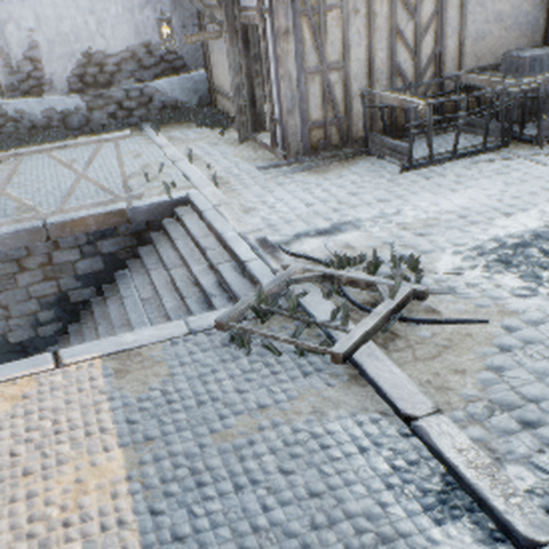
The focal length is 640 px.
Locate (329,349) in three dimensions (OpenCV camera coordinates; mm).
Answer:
(499, 717, 5804)

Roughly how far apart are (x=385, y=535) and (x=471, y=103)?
10626 millimetres

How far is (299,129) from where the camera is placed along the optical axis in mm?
11961

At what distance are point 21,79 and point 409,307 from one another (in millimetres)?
13331

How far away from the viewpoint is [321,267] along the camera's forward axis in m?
7.40

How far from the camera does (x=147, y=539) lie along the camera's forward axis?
13.5 feet

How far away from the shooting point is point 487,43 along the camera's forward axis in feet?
41.4

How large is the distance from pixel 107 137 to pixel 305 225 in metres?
3.54

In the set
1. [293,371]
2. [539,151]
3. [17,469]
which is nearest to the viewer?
[17,469]

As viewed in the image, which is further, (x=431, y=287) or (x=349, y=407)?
(x=431, y=287)

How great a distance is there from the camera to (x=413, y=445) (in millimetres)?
4762

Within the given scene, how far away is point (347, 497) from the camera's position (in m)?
4.32

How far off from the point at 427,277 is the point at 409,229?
1.48 metres

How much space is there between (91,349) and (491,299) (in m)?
4.17

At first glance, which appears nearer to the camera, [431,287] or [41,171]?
[431,287]

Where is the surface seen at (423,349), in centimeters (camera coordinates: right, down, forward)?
(138, 73, 594)

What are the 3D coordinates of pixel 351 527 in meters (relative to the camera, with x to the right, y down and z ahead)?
(0.51, 1.70, 4.06)

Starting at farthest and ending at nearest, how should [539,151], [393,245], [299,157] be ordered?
[299,157] > [539,151] > [393,245]

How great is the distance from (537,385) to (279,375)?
7.20 feet

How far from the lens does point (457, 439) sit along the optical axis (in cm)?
465

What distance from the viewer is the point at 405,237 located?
27.6ft

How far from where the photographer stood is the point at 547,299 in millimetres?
6563

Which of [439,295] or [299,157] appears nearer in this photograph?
[439,295]
